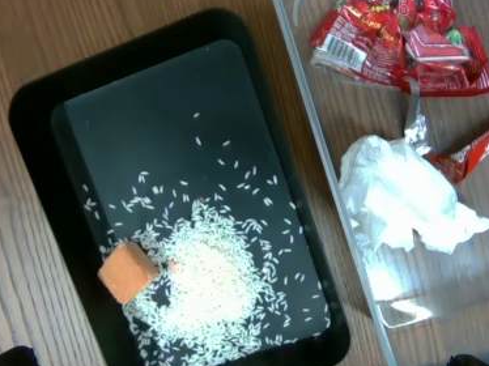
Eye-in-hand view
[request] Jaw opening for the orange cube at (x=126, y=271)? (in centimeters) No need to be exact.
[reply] Around 4 cm
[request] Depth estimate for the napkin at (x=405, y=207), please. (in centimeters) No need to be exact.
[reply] Around 28 cm
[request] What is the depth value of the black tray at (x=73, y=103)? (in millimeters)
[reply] Around 338 mm
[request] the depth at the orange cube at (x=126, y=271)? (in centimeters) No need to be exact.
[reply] Around 33 cm
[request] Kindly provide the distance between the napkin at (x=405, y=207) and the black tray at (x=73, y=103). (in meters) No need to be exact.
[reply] Around 0.26 m
